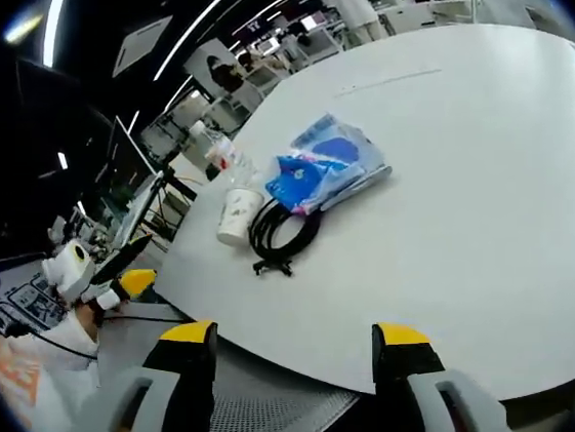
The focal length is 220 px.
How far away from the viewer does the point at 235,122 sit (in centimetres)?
387.3

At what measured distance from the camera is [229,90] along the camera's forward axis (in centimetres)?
297.5

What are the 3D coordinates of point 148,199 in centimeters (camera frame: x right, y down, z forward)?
(-40.6, -5.1, 53.6)

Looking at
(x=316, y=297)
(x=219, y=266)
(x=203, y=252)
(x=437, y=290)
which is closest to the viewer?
(x=437, y=290)

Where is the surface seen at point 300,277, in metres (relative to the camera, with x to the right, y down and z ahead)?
(0.016, 0.072, 0.246)

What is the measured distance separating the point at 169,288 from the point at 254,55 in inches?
111.08

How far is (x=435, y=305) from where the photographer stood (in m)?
0.140

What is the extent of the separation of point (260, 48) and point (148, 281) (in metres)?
3.926

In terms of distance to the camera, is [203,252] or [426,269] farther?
[203,252]

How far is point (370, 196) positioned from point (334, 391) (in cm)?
22.1

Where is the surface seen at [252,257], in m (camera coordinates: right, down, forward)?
(-0.053, 0.062, 0.320)

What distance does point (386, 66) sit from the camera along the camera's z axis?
0.456 meters

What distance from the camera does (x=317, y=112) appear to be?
496 millimetres

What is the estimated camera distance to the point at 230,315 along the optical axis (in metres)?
0.277

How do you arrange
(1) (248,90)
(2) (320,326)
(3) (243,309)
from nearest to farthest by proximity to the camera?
(2) (320,326), (3) (243,309), (1) (248,90)

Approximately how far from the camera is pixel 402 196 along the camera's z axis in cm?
22.4

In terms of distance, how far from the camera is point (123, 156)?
566 millimetres

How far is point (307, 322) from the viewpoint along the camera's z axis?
0.206 metres

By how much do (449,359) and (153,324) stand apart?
43.5 centimetres

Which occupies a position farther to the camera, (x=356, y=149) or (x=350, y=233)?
(x=356, y=149)

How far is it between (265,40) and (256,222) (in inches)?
149.56

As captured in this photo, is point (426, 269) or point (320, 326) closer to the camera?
point (426, 269)

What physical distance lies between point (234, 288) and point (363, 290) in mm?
194
